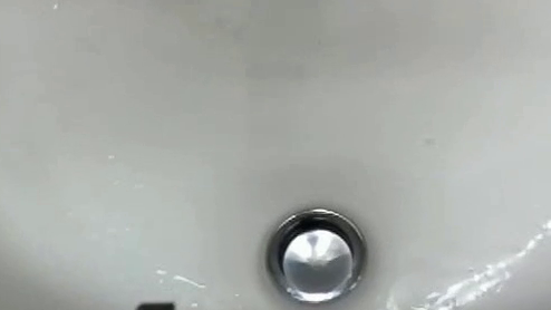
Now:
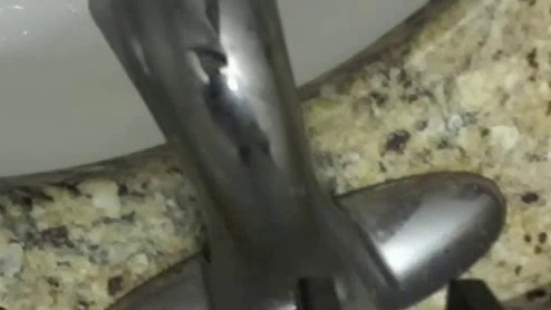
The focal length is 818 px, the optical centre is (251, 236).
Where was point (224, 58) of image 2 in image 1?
out of view
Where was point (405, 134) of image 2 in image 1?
out of view
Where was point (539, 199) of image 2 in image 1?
out of view
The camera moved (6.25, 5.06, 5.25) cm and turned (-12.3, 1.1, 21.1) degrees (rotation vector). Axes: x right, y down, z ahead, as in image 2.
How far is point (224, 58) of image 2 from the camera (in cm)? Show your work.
Match in image 1: out of view, so can't triangulate
Estimated depth ~ 18.0 cm
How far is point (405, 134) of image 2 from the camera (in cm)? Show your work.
Match in image 1: out of view, so can't triangulate
Estimated depth ~ 27.4 cm
